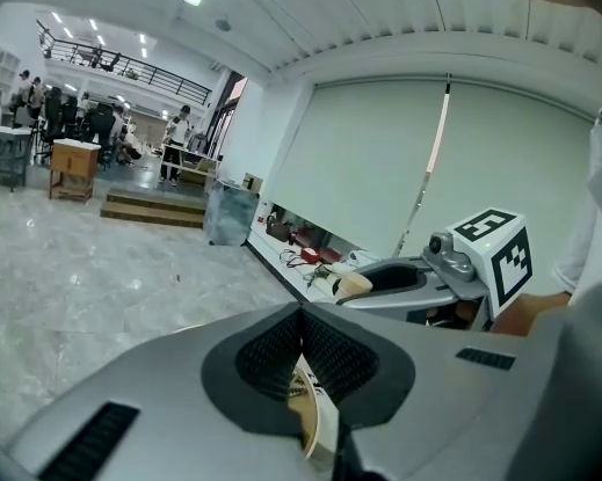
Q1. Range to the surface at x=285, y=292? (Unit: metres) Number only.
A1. 1.86

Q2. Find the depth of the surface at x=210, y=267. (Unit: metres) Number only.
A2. 1.71

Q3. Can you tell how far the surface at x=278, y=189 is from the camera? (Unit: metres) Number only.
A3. 2.33

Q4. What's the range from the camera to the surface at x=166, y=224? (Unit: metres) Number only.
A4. 2.04

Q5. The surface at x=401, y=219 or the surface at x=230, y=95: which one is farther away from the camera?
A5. surface at x=230, y=95

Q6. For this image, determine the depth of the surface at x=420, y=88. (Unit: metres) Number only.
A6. 1.11

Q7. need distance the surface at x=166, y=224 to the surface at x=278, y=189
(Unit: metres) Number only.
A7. 1.65

